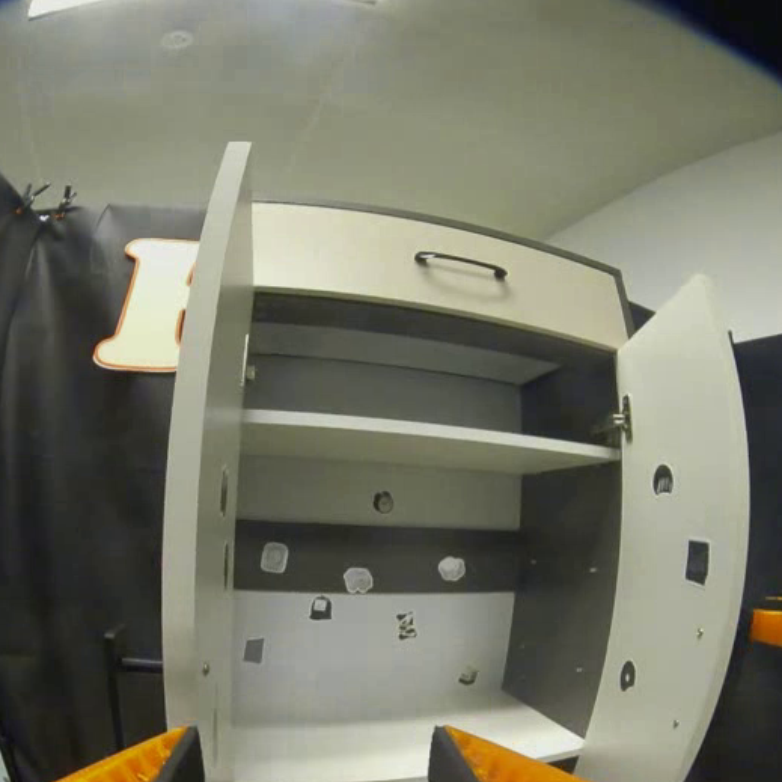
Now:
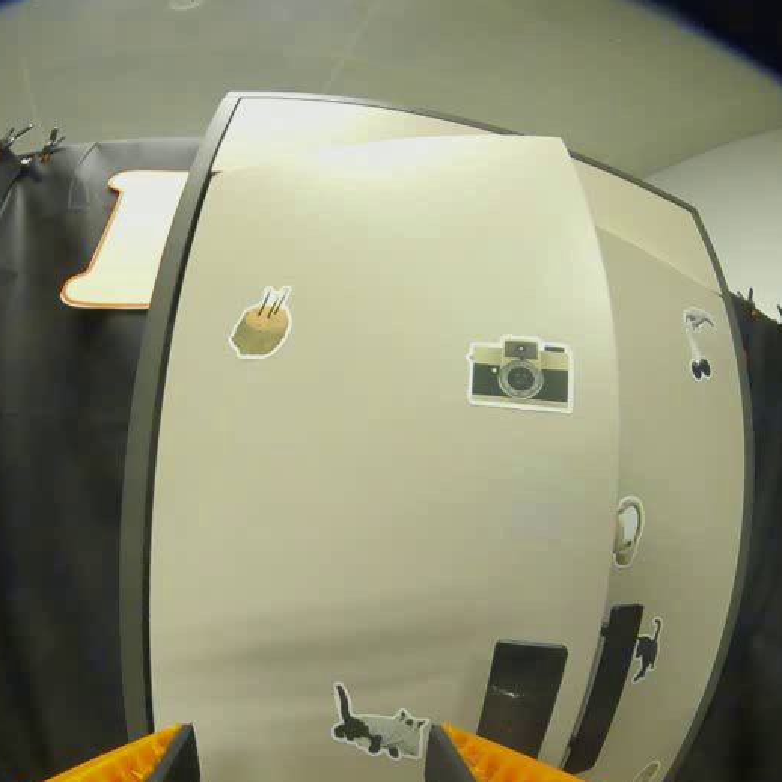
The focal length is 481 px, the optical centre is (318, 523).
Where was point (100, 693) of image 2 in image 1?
[139, 700]
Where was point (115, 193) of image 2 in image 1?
[132, 260]
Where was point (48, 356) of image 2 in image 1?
[80, 407]
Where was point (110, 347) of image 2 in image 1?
[139, 403]
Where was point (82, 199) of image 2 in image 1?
[102, 263]
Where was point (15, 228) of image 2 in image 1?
[42, 286]
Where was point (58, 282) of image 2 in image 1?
[88, 343]
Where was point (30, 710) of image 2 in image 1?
[71, 715]
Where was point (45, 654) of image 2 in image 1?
[87, 664]
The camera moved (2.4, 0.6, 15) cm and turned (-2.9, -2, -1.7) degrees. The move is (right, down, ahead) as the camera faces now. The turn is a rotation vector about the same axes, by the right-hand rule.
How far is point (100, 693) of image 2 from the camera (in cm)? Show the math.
Same point in image 1: (139, 700)
Lens distortion: too large to triangulate
Depth by eye: about 63.6 cm
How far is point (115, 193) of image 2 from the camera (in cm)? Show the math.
Same point in image 1: (132, 260)
Lens distortion: too large to triangulate
Depth by eye: about 53.0 cm
